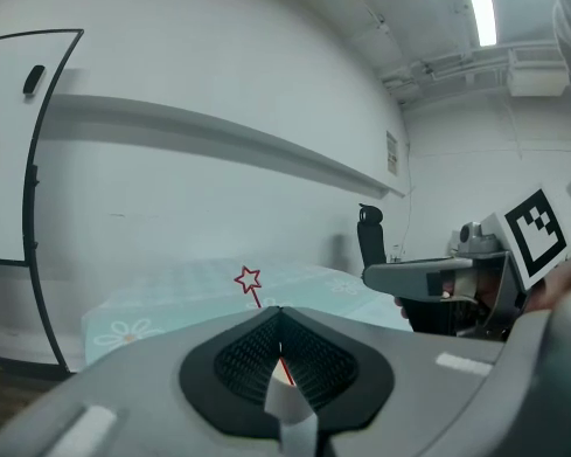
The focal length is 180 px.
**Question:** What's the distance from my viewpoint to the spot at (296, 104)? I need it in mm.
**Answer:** Looks like 1018 mm.

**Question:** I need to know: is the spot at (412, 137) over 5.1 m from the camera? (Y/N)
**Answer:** N

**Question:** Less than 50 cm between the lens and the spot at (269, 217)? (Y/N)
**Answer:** N

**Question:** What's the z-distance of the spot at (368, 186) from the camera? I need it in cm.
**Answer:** Approximately 194.2 cm.

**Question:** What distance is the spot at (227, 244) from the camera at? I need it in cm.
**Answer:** It's 98.4 cm away.

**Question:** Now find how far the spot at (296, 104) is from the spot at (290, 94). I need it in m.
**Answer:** I get 0.080 m.

